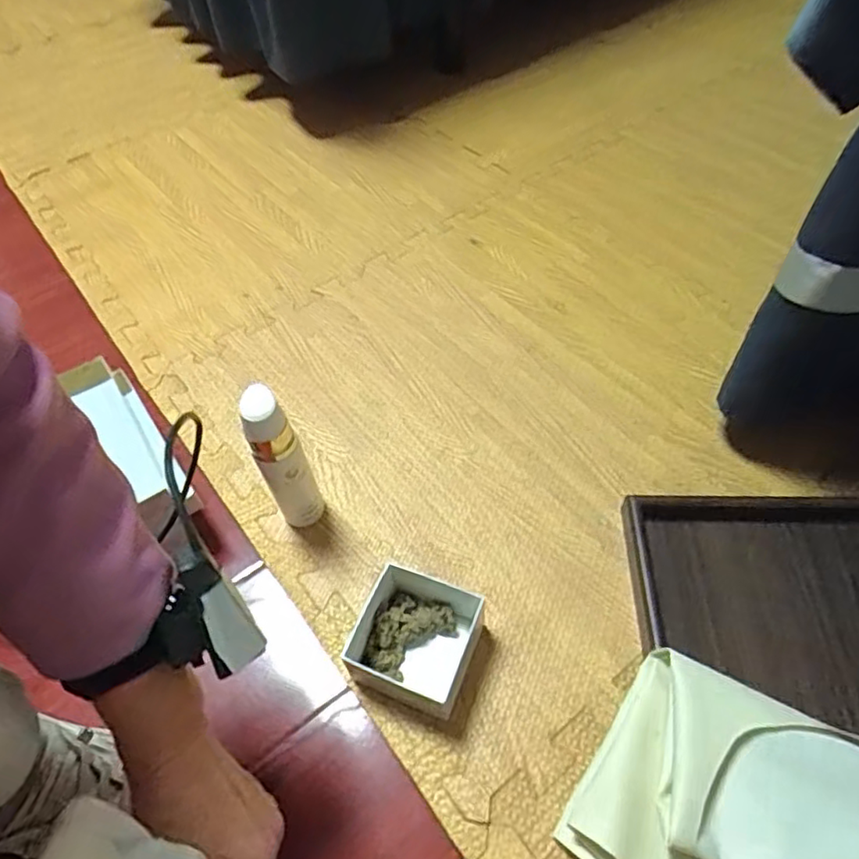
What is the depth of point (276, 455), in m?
0.525
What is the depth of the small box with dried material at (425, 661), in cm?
51.4
